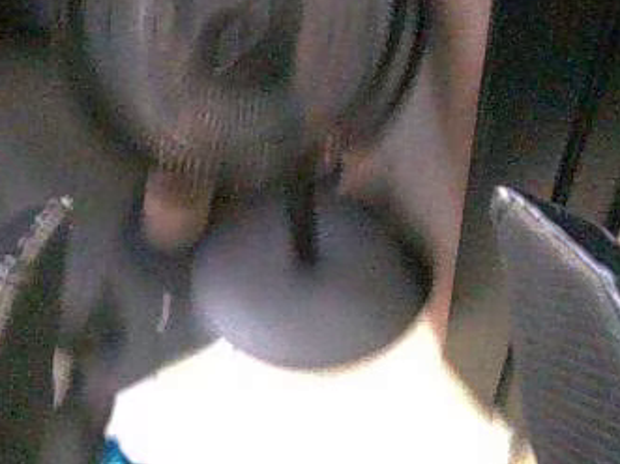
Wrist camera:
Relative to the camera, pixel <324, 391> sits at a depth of 978 millimetres.
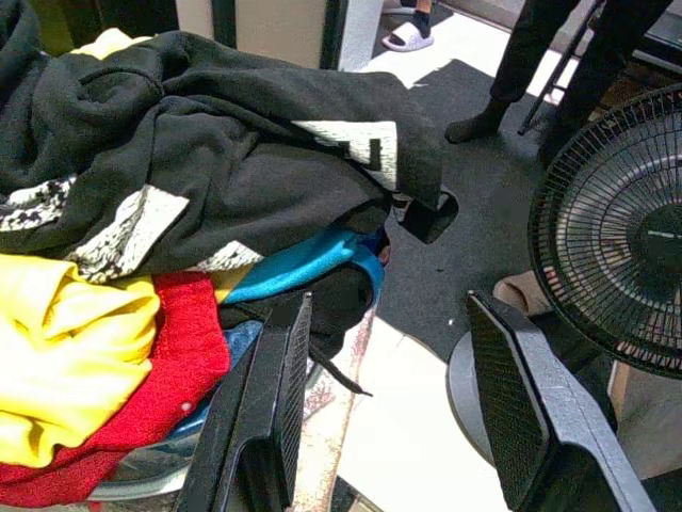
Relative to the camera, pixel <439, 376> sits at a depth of 853 millimetres.
